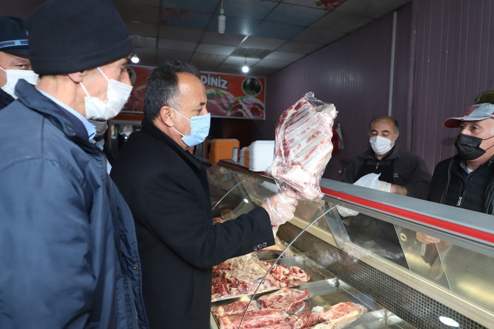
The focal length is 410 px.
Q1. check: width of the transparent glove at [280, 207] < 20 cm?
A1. yes

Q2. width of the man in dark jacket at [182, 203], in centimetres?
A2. 42.0 cm

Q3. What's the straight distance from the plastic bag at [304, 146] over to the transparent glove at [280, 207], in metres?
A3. 0.169 m

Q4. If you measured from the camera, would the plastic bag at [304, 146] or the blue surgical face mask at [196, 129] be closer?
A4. the plastic bag

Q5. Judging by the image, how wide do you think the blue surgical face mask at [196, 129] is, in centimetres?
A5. 14.5 cm

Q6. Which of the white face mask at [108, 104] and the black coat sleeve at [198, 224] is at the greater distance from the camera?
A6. the black coat sleeve

